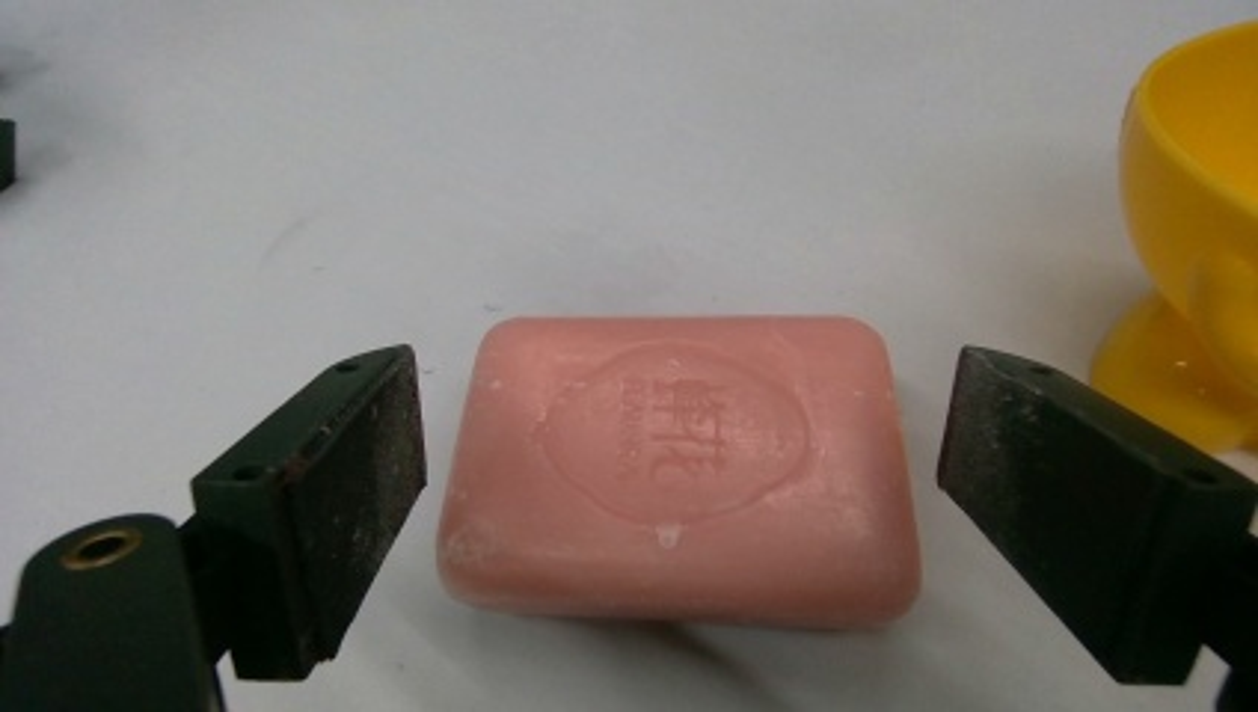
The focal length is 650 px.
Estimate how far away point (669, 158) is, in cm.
18.6
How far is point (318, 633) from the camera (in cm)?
6.8
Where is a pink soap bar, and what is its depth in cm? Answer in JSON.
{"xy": [677, 485], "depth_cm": 10.4}
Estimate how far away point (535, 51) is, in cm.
22.1
